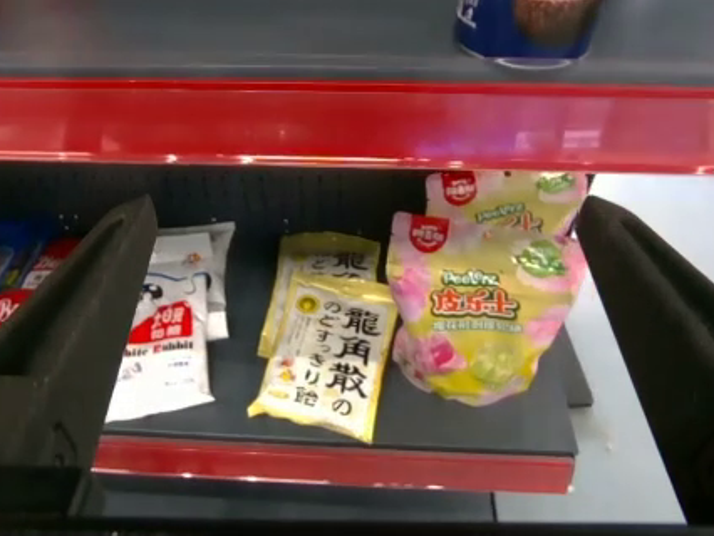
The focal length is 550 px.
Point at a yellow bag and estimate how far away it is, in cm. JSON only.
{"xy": [320, 386], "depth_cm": 58.7}
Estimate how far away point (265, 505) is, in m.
0.910
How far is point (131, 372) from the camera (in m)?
0.601
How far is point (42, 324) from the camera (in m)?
0.088
